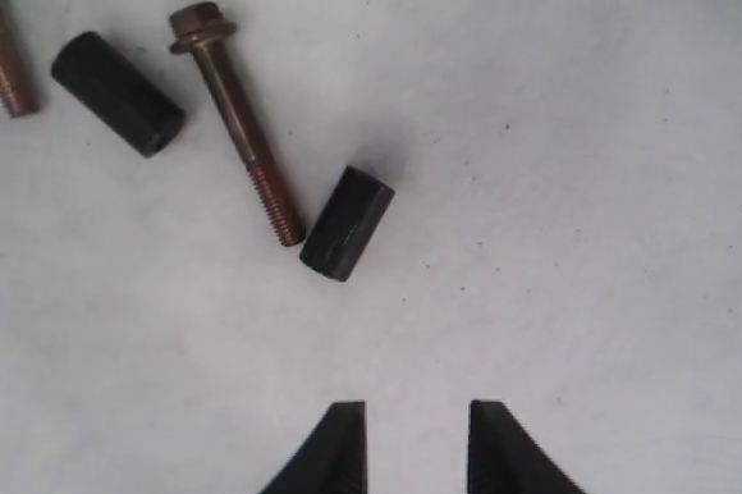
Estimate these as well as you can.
**Question:** Can you estimate how wide the short black hexagonal metal sleeve actually is?
**Answer:** roughly 1.7 centimeters

**Question:** The short black hexagonal metal sleeve: how long?
**Answer:** roughly 3.5 centimeters

**Question:** What's the as-the-crow-flies distance from the long copper-brown metal bolt seen at (236, 120) to the short black hexagonal metal sleeve seen at (348, 225)?
**Answer:** roughly 4.6 centimeters

